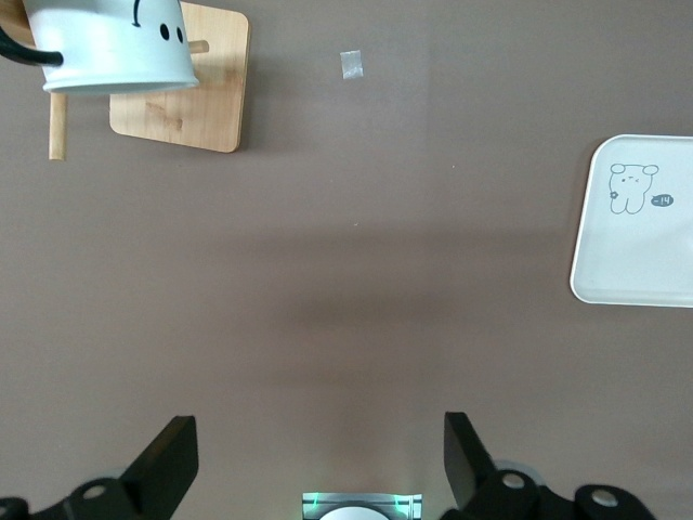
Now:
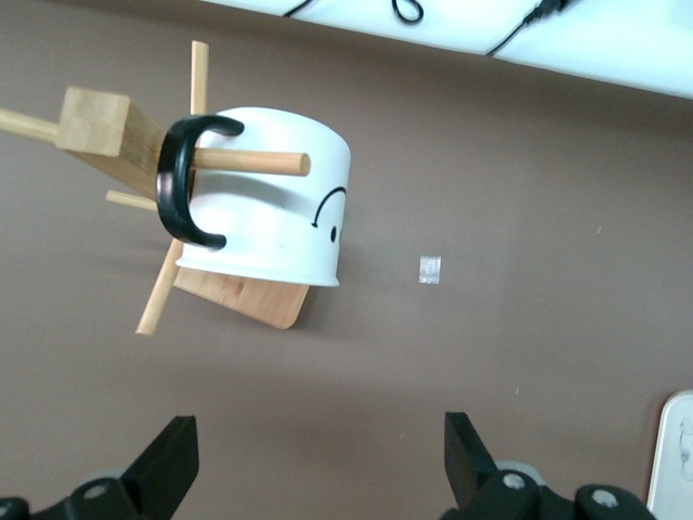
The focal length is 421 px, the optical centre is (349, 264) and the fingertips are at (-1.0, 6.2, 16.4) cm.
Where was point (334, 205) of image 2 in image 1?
[154, 1]
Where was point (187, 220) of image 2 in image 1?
[11, 43]
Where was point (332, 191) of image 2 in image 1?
out of view
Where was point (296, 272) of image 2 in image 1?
[133, 73]
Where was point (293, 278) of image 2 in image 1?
[133, 79]
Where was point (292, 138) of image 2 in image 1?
out of view
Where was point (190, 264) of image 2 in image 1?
[51, 85]
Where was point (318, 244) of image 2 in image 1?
[150, 43]
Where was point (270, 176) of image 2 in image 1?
out of view
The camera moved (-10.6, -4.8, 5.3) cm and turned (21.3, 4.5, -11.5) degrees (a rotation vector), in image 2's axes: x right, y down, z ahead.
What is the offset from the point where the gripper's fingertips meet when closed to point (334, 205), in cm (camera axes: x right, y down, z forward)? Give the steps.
Same point in image 1: (154, 1)
Lens distortion: small
Corrected for the turn = (154, 1) rotated by (-21.3, -4.5, 11.5) degrees = (182, 148)
Shift in x = 182 - 334 = -152 px
Pixels from centre = 182 - 349 = -167 px
Depth = (focal length * move right - pixels from centre * move ahead) / shift = (421 * (-10.6) - (-167) * 5.3) / (-152) = (-4462.6 - (-885.1)) / (-152) = -3577.5 / (-152) = 23.5 cm
Right of the camera = (x - centre x) * depth / focal length = (334 - 349) * 23.5 / 421 = -0.8 cm
Down from the camera = (y - centre y) * depth / focal length = (205 - 264) * 23.5 / 421 = -3.3 cm
From the fingertips = (right, down, depth) - fingertips = (-0.8, -3.3, 23.5) - (-1.0, 6.2, 16.4) = (0.2, -9.5, 7.1) cm
Would the fingertips close on that exact spot? no
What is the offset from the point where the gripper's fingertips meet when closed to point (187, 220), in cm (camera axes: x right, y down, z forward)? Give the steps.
Same point in image 1: (11, 43)
Lens distortion: small
Corrected for the turn = (11, 43) rotated by (-21.3, -4.5, 11.5) degrees = (39, 151)
Shift in x = 39 - 187 = -148 px
Pixels from centre = 39 - 349 = -310 px
Depth = (focal length * move right - pixels from centre * move ahead) / shift = (421 * (-10.6) - (-310) * 5.3) / (-148) = (-4462.6 - (-1643)) / (-148) = -2819.6 / (-148) = 19.1 cm
Right of the camera = (x - centre x) * depth / focal length = (187 - 349) * 19.1 / 421 = -7.3 cm
Down from the camera = (y - centre y) * depth / focal length = (220 - 264) * 19.1 / 421 = -2.0 cm
From the fingertips = (right, down, depth) - fingertips = (-7.3, -2.0, 19.1) - (-1.0, 6.2, 16.4) = (-6.3, -8.2, 2.7) cm
Would the fingertips close on that exact spot? no
